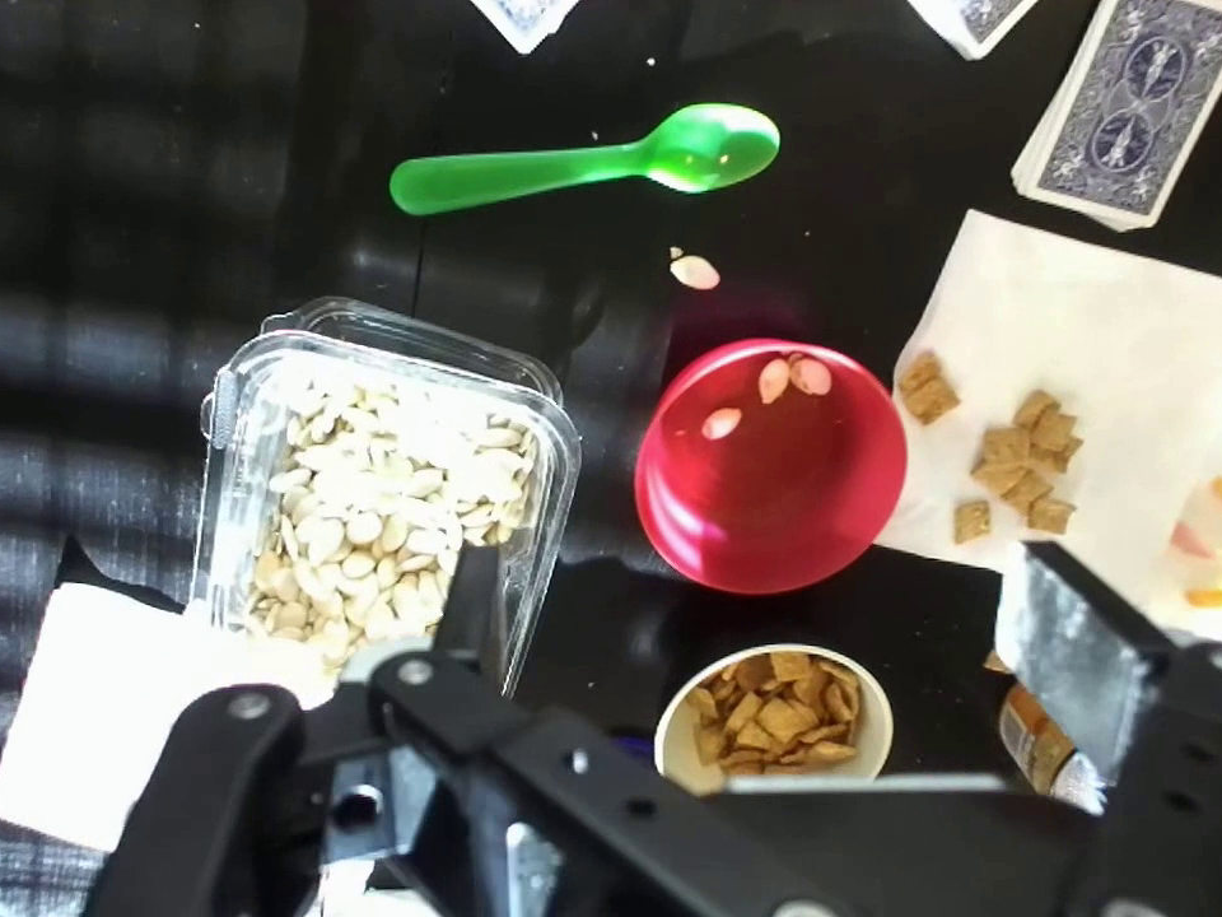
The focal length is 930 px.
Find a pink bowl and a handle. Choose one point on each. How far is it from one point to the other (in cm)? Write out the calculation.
Pink bowl: pixel (761, 501), depth ≈ 46.3 cm
Handle: pixel (444, 182), depth ≈ 39.1 cm
Offset in the image plane ≈ 20.0 cm
Depth offset = 46.3 − 39.1 = 7.2 cm
Straight-line distance = √(offset in the image plane² + depth offset²) = √(20.0² + 7.2²) = 21.3 cm
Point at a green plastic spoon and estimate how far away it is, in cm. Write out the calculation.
Pixel: (710, 148)
Opposite edges: (396, 203), (778, 133)
Apparent size = √((778 − 396)² + (203 − 133)²) = 388 px
Real size ≈ 16.2 cm
Depth = focal length × real size / apparent size = 930 × 16.2 / 388 = 38.8 cm
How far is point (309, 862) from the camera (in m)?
0.11
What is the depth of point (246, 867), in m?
0.09
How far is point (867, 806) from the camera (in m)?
0.09
